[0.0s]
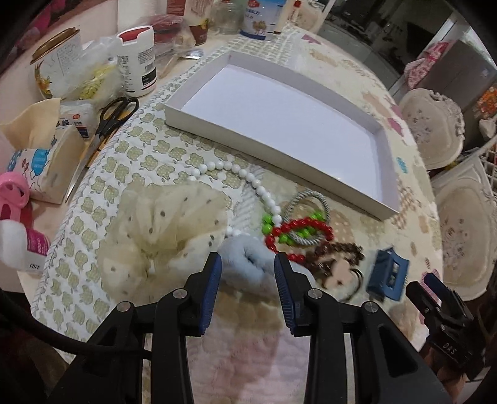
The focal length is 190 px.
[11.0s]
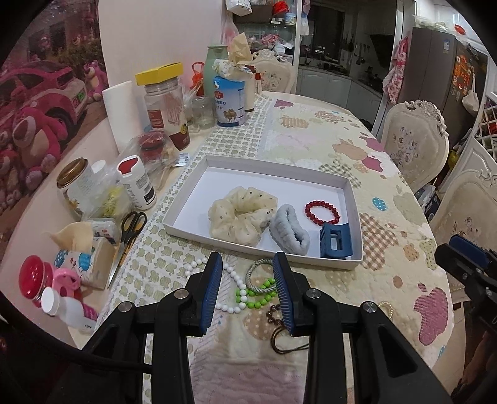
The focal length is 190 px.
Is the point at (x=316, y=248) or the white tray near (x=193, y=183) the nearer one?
the point at (x=316, y=248)
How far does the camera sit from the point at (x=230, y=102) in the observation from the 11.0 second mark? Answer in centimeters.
53.9 centimeters
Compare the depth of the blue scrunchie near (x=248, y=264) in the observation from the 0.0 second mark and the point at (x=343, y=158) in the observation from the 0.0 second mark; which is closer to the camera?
the blue scrunchie near (x=248, y=264) in the observation from the 0.0 second mark
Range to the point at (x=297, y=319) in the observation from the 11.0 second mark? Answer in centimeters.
6.6 centimeters
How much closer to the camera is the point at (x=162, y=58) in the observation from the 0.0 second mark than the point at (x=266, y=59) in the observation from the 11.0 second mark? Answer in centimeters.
94.6 centimeters
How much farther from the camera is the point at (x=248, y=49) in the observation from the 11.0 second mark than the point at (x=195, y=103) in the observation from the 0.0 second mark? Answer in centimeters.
16.6 centimeters
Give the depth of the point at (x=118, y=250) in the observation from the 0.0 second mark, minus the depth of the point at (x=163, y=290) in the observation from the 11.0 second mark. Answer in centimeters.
-13.3 centimeters
